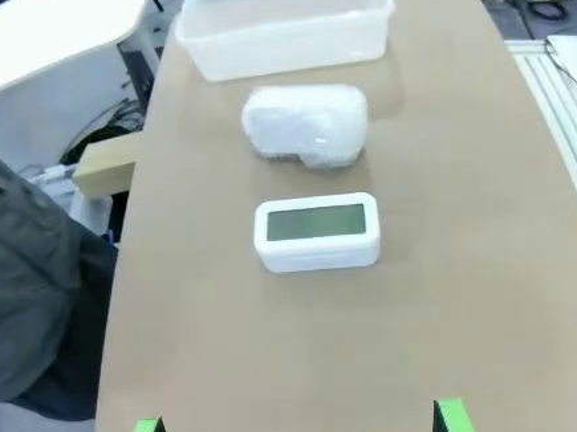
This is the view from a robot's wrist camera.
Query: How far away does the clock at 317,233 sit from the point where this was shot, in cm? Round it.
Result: Approximately 51cm.
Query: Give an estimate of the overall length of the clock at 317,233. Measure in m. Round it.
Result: Approximately 0.13m.
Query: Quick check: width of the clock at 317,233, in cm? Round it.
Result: Approximately 8cm.
